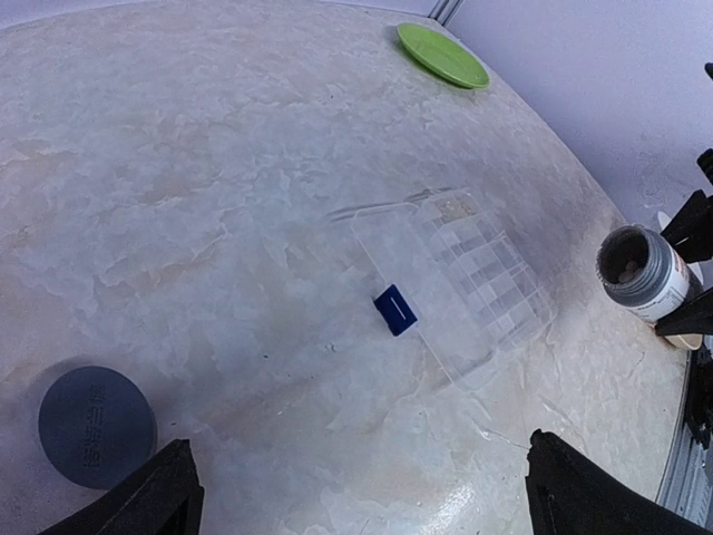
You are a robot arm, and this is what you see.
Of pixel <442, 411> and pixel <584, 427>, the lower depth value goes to pixel <442, 411>.
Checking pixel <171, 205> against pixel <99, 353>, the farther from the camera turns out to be pixel <171, 205>.
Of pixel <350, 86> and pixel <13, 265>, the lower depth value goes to pixel <13, 265>.
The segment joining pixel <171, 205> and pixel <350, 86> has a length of 22.9 centimeters.
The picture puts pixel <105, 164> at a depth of 20.4 centimeters.
